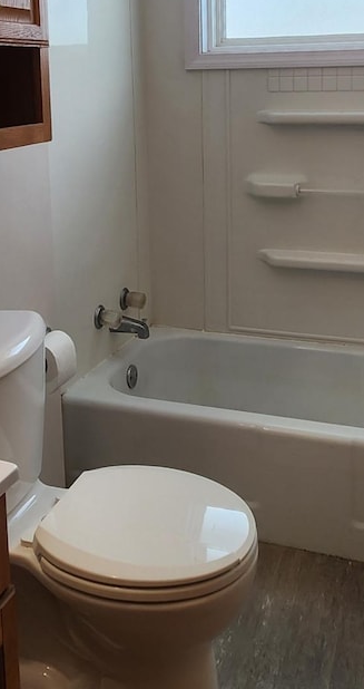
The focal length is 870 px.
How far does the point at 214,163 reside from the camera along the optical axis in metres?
3.04

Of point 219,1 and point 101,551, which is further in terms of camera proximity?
point 219,1

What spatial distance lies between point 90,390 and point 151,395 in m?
0.44

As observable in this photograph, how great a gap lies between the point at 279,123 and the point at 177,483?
152 centimetres

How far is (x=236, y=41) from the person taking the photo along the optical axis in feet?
9.69

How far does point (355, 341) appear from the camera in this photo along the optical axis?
3.04 m

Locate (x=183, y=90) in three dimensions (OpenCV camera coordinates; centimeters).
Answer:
(0, -89, 301)

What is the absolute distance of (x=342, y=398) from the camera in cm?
304

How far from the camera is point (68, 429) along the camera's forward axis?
105 inches

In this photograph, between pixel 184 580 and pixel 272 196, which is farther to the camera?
pixel 272 196

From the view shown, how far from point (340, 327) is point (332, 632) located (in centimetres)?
116

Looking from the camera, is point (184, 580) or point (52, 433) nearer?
point (184, 580)

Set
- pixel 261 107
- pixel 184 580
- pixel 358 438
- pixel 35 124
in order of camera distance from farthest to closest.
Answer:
1. pixel 261 107
2. pixel 358 438
3. pixel 35 124
4. pixel 184 580

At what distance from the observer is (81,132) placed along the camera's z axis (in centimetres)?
260

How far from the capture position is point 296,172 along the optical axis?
296 centimetres

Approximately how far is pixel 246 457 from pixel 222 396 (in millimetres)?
704

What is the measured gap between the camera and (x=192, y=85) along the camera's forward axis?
9.82ft

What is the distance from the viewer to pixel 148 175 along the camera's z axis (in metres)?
3.13

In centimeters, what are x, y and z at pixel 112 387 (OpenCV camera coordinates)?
(-22, 13, 281)

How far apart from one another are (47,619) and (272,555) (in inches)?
31.7

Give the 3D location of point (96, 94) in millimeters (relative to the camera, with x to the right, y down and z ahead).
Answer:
(-268, -781, 2672)

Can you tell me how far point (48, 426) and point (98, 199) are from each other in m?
0.76

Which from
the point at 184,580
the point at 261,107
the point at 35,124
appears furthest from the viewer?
the point at 261,107
